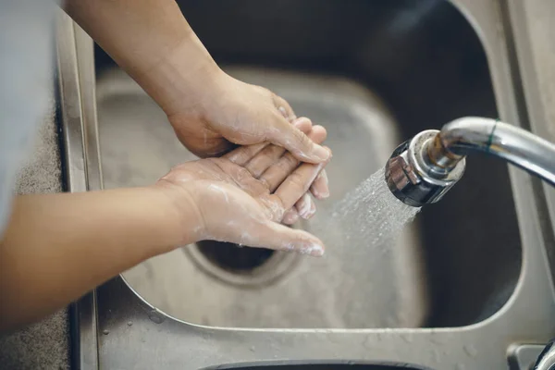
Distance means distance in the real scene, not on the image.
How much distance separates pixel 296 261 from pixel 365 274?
0.10 m

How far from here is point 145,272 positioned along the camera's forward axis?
2.25 feet

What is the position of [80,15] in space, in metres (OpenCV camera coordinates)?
(-0.20, -0.17, 0.53)

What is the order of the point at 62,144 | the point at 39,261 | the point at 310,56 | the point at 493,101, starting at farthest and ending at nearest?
the point at 310,56
the point at 493,101
the point at 62,144
the point at 39,261

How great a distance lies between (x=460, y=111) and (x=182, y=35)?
0.41m

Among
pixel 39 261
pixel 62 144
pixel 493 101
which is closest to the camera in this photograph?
pixel 39 261

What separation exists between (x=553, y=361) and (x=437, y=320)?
0.78ft

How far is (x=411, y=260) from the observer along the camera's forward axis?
78cm

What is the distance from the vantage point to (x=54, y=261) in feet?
1.29

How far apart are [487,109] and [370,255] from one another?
26 centimetres

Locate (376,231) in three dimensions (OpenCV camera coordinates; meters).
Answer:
(0.15, 0.07, 0.77)

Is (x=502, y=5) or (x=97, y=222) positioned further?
(x=502, y=5)

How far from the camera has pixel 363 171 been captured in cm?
82

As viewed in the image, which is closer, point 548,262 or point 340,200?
point 548,262

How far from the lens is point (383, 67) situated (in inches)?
32.6

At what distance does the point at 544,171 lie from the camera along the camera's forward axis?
1.21 ft

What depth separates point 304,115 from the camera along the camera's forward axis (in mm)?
841

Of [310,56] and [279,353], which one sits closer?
[279,353]

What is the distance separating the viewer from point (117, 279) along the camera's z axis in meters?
0.53

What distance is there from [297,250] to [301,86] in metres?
0.35

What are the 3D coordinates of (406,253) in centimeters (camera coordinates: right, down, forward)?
(19, 10, 78)

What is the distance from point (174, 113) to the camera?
624mm

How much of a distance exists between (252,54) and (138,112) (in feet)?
0.65
